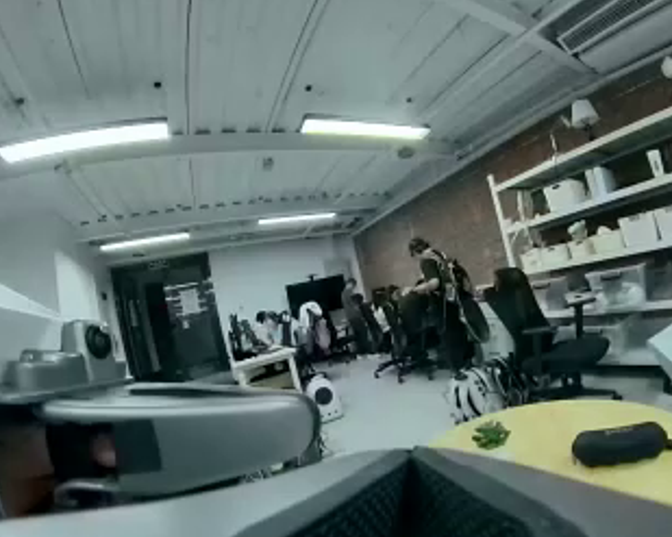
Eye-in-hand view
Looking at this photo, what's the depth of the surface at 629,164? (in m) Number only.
2.01
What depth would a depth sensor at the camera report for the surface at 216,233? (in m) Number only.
5.07
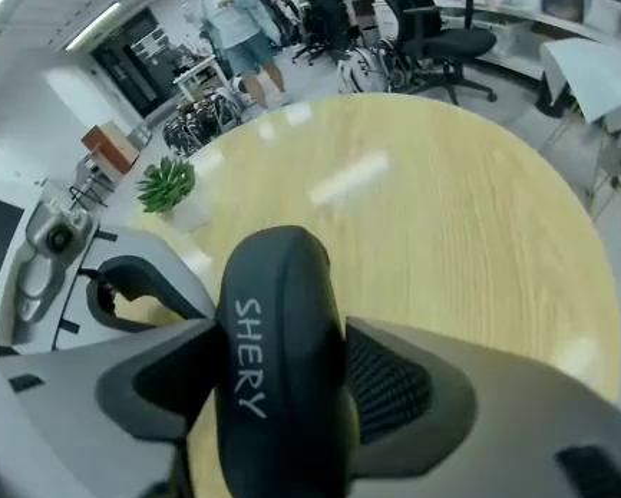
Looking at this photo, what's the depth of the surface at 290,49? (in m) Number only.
3.22
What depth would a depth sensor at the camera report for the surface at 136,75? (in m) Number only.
2.98
